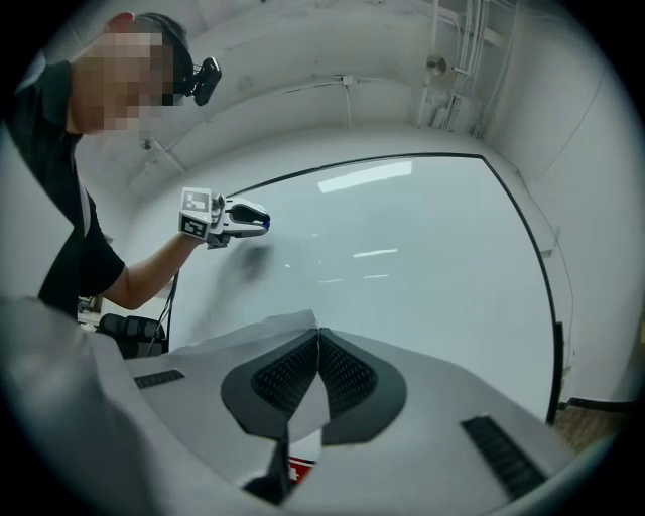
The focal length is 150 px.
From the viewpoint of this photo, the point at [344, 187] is 0.401 m away.
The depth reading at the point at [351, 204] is 0.375 m.
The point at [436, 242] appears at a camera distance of 0.287 m.
